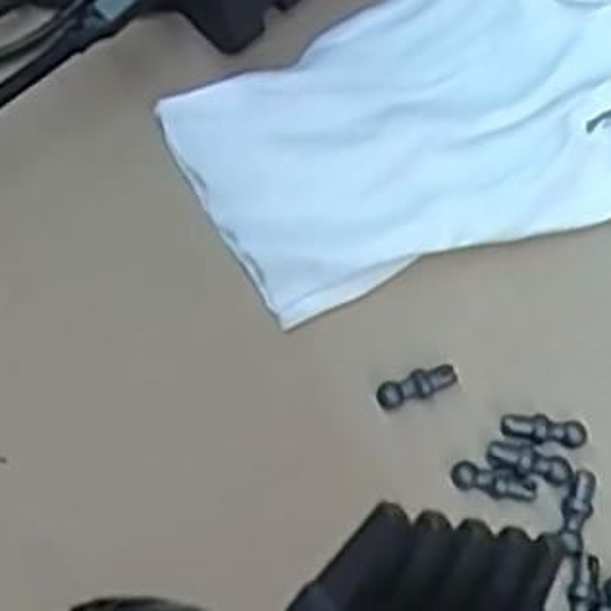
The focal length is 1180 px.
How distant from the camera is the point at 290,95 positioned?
1.038 feet

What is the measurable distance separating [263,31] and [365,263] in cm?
7.7

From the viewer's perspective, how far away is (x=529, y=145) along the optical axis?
0.317m

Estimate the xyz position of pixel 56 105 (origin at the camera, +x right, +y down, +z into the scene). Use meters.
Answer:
(-0.068, -0.055, 0.319)

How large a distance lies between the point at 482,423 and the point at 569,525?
0.032 meters

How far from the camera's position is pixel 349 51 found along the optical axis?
330 mm

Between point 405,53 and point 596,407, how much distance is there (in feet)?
0.368

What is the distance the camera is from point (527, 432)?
0.970 ft

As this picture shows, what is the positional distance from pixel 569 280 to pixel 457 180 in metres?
0.039

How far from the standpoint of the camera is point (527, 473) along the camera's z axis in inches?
11.53

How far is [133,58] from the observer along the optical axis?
0.327m

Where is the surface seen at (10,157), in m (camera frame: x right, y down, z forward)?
(-0.080, -0.040, 0.316)

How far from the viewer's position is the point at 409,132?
0.317 metres

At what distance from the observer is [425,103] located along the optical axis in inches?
12.69

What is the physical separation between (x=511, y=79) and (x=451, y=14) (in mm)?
27

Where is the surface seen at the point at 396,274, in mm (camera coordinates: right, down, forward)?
(23, -8, 307)

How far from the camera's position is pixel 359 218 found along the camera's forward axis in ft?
1.015

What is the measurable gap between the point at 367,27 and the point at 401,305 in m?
0.084

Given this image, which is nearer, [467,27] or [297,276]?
[297,276]
